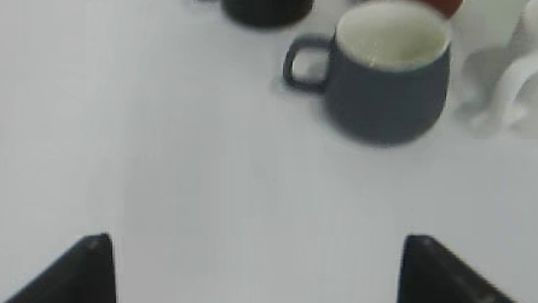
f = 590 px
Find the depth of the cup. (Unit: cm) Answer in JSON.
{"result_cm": 39.0}

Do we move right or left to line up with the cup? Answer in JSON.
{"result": "right"}

